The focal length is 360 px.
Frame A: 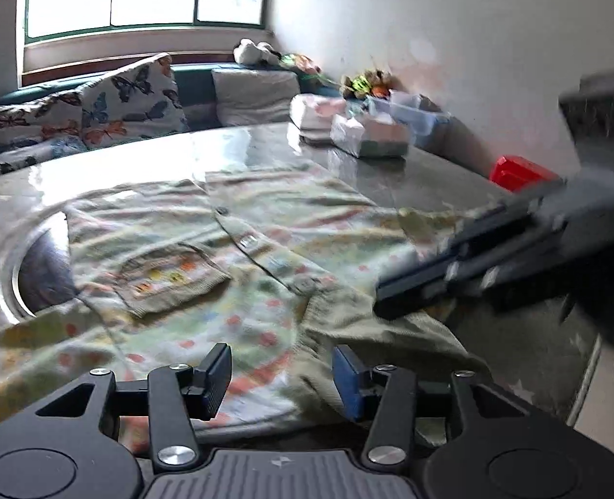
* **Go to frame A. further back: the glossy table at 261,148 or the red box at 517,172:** The red box
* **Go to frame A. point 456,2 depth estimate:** 5.0 ft
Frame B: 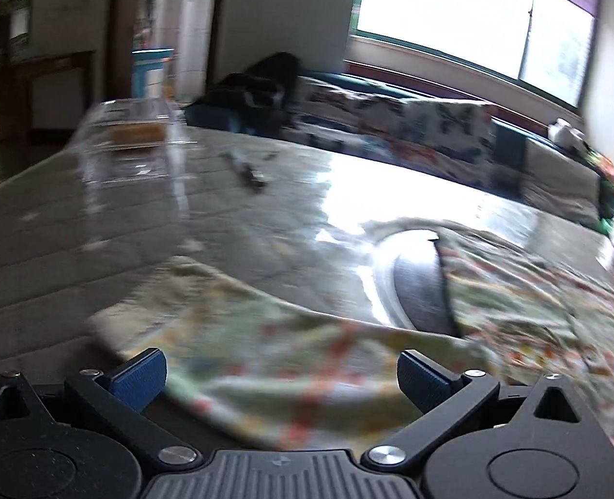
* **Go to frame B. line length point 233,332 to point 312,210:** 0.7 ft
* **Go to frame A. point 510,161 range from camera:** 4.4 ft
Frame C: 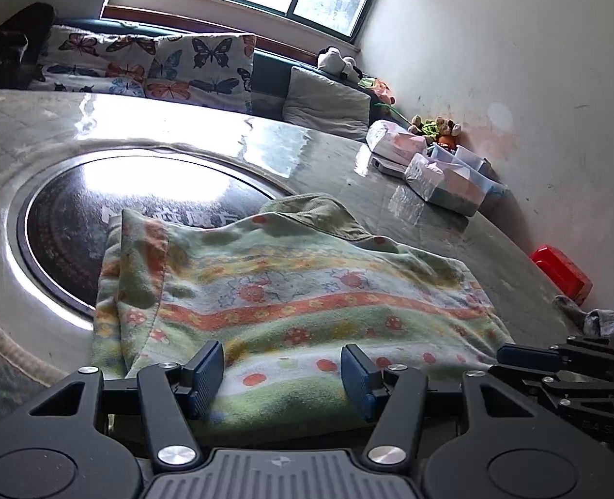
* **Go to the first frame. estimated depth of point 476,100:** 5.5 ft
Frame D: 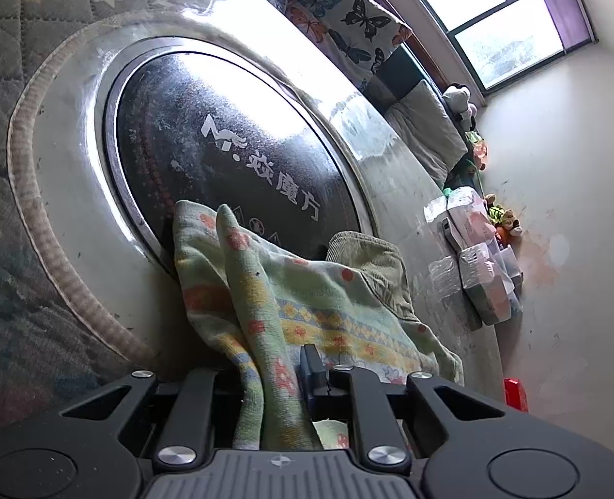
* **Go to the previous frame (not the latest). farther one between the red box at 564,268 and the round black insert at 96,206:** The red box
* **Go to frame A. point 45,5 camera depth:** 5.2 ft
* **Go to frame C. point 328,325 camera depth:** 0.6 ft
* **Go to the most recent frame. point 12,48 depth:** 0.4 ft
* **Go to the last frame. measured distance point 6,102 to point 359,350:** 0.7 ft
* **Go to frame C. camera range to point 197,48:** 5.2 ft
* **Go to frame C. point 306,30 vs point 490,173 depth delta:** 2.3 ft
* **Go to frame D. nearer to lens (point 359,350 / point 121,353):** Point 121,353
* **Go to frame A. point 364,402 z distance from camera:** 0.3 ft
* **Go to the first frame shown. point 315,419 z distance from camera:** 0.6 ft
